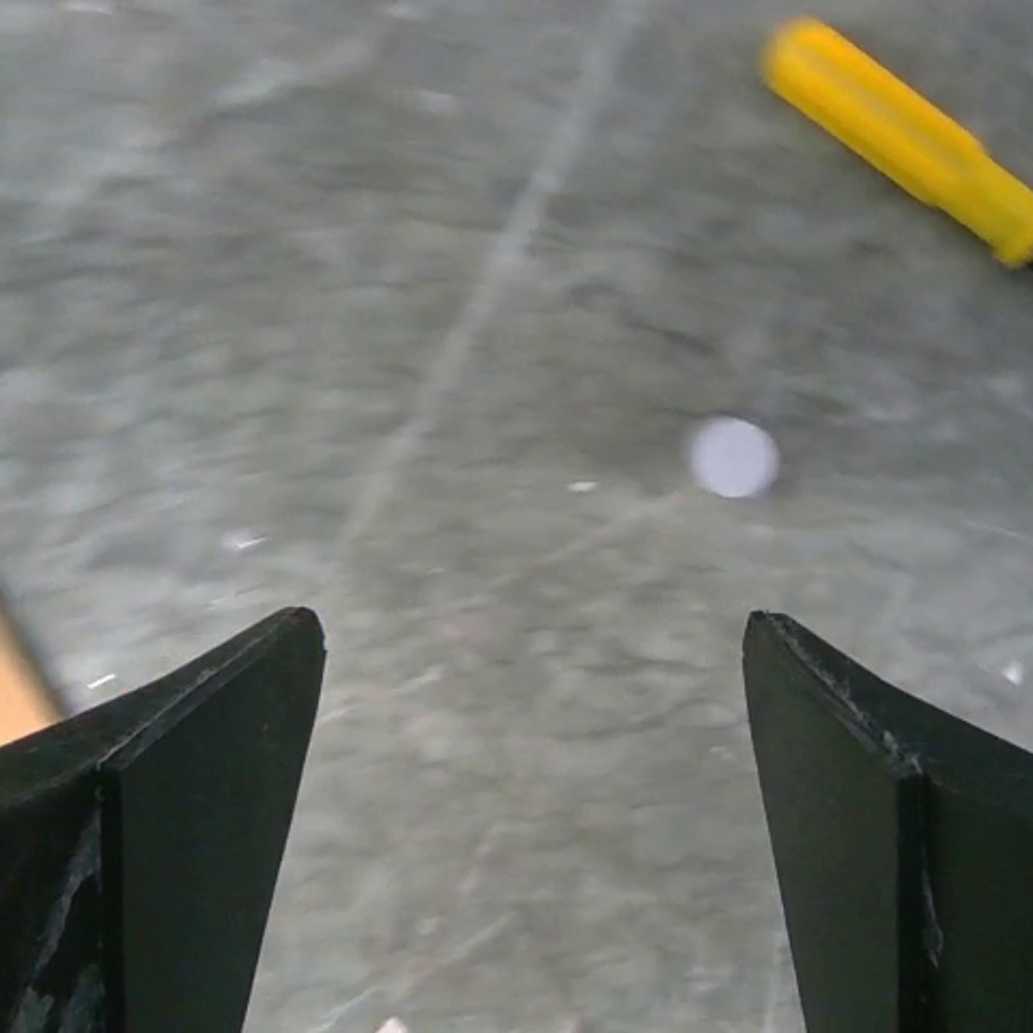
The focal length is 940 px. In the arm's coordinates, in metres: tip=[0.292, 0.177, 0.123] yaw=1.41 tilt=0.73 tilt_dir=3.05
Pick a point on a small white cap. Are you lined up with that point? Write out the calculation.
Small white cap: pixel (732, 453)
Spot straight below the gripper: (574, 520)
Gap right in the picture ≈ 0.043 m
Gap up in the picture ≈ 0.019 m
Picture right, in the arm's axes = (cos(yaw), sin(yaw)) = (cos(1.41), sin(1.41)) = (0.160, 0.987)
Picture up, in the arm's axes = (-sin(yaw), cos(yaw)) = (-0.987, 0.160)
Move = gap right × picture right + gap up × picture up = 0.043 × (0.160, 0.987) + 0.019 × (-0.987, 0.160) = (-0.012, 0.045) m
Target = tip + move = (0.292, 0.177) + (-0.012, 0.045) = (0.280, 0.222) m
Distance to move = √((-0.012)² + 0.045²) = 0.047 m
Lined up (within 0.02 m)? 0.047 ≥ 0.02, so no
